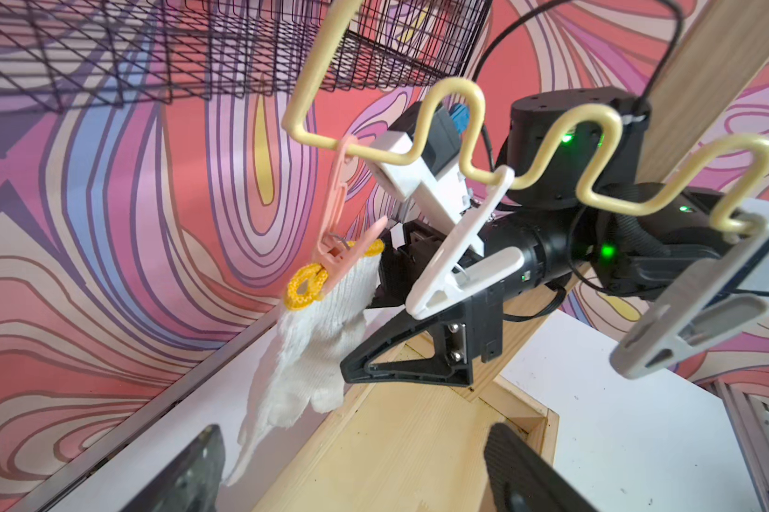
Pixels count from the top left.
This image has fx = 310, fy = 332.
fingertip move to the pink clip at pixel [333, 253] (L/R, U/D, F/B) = Left 1.2 cm, up 1.9 cm, forward 8.6 cm
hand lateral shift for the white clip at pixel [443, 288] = Right 4.8 cm
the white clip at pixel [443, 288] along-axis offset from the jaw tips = 8.6 cm
